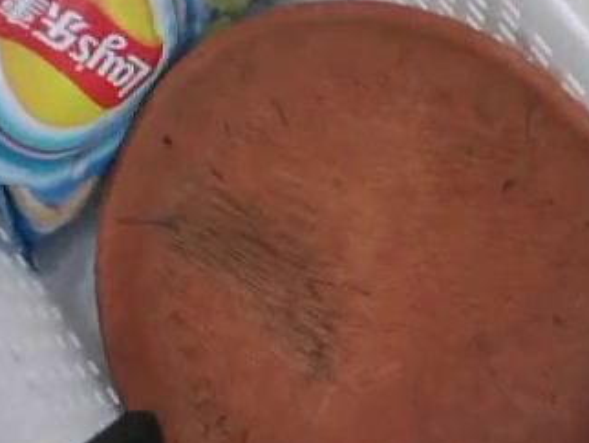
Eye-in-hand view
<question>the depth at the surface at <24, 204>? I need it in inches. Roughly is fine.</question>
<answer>9 in.</answer>
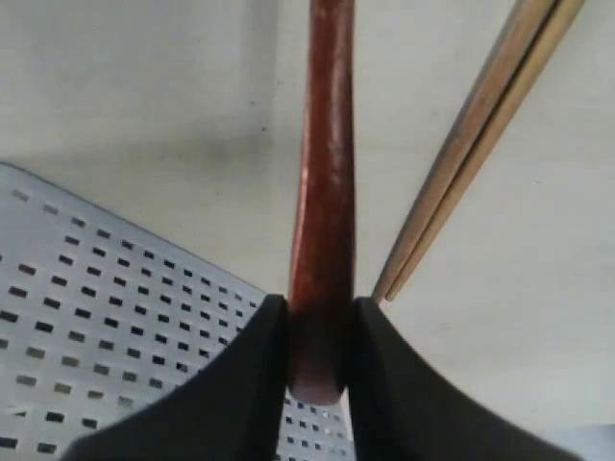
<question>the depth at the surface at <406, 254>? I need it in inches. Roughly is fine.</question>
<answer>8 in.</answer>
